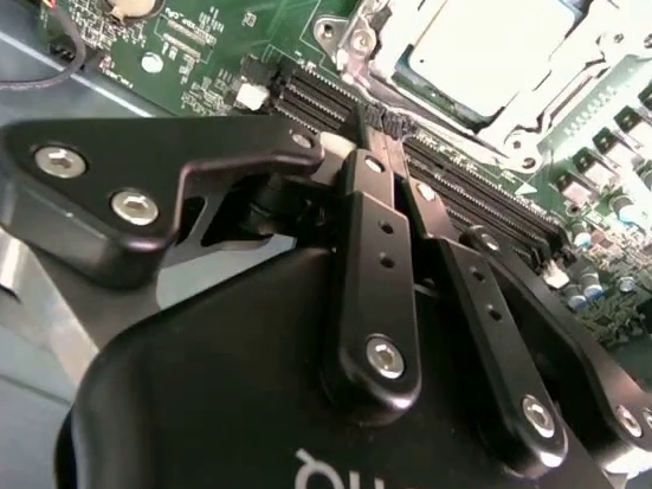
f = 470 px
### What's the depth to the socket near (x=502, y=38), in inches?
6.0 inches.

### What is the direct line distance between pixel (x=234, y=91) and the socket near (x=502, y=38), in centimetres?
10.0 centimetres.

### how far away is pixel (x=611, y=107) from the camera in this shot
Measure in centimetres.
16.9 centimetres.

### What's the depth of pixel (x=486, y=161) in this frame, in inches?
7.4 inches.

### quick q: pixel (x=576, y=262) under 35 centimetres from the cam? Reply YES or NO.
YES.

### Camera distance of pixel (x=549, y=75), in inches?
6.3 inches.

